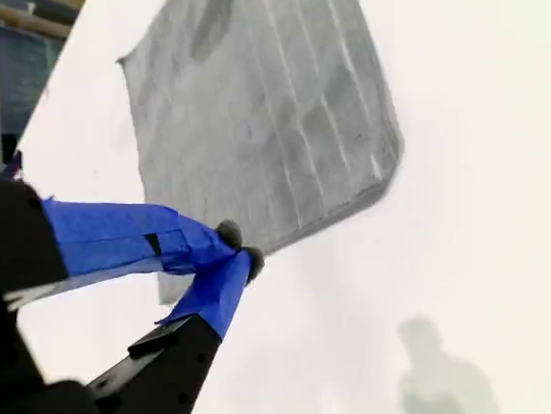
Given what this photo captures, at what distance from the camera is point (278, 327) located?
320mm

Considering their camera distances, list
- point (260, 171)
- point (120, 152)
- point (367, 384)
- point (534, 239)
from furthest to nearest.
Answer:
point (120, 152)
point (260, 171)
point (367, 384)
point (534, 239)

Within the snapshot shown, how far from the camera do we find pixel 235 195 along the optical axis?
1.244 ft

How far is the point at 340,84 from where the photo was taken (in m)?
0.289

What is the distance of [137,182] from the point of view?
554 millimetres

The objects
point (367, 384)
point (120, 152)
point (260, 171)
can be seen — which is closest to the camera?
point (367, 384)

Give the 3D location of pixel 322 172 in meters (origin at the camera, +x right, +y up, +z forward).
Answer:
(0.032, 0.023, 0.296)

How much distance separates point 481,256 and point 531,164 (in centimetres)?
4.9

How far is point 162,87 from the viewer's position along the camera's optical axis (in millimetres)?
519

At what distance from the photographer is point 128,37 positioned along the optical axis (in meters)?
0.626

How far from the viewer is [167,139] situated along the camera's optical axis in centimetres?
49.6

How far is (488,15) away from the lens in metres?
0.221

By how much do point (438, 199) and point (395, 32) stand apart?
0.105 meters

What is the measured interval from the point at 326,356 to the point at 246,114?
0.207 m

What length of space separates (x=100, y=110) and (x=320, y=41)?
1.655ft

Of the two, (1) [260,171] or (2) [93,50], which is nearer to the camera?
(1) [260,171]

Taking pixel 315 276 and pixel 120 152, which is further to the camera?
pixel 120 152

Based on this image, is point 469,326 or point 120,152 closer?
point 469,326

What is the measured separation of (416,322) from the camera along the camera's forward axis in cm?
23.7

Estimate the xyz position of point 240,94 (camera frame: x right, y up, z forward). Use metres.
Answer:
(-0.030, 0.098, 0.382)

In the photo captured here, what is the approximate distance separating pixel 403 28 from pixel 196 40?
0.865ft

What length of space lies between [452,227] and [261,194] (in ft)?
0.530

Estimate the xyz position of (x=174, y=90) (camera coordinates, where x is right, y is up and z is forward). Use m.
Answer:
(-0.114, 0.132, 0.492)
